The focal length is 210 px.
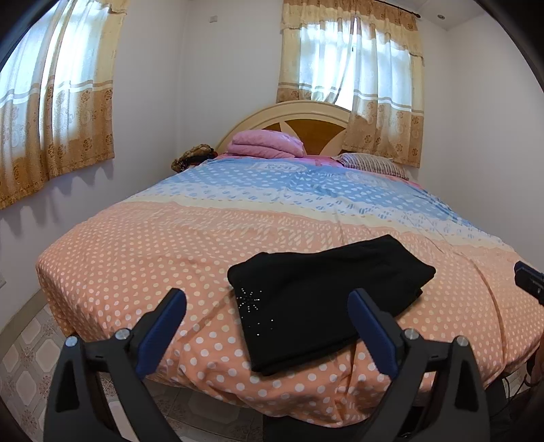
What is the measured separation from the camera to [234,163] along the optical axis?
1.225m

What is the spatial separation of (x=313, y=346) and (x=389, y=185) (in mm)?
1185

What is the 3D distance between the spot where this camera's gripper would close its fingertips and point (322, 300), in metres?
0.133

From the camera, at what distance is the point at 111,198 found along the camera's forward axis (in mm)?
1253

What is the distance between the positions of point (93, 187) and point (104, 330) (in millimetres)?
1367

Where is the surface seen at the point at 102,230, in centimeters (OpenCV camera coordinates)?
(-41.0, -0.7, 40.5)

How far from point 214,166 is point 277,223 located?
79.2cm

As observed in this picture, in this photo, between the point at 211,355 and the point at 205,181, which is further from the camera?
the point at 205,181

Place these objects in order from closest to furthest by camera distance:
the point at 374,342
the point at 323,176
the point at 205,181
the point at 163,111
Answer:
the point at 374,342 → the point at 205,181 → the point at 323,176 → the point at 163,111

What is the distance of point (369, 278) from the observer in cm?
25.9

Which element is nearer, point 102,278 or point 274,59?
point 102,278

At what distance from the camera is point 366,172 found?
1.350 meters

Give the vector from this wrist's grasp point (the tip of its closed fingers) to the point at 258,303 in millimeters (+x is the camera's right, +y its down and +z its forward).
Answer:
(-8, 47, 100)

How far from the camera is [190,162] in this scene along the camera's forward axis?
66.82 inches

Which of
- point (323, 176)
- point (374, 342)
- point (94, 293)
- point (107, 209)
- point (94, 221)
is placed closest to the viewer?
point (374, 342)

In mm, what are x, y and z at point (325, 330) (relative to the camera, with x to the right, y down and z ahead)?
(65, 105, 200)

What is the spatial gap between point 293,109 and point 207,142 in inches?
36.52

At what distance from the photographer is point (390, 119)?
1.468 m

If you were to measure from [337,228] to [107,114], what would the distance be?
1559 mm

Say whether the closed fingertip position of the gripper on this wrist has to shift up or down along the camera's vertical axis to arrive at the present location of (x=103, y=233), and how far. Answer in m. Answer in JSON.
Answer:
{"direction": "up", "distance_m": 0.034}

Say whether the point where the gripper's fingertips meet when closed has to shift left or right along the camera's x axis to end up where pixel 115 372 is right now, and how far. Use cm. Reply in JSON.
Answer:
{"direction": "left", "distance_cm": 4.8}

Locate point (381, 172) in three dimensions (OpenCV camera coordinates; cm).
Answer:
(92.9, -48.0, 142.8)

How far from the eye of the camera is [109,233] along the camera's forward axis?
398mm

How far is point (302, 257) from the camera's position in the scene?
0.921 feet

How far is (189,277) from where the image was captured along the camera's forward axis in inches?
12.06

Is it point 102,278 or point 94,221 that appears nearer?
point 102,278

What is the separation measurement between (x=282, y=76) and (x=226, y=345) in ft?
6.769
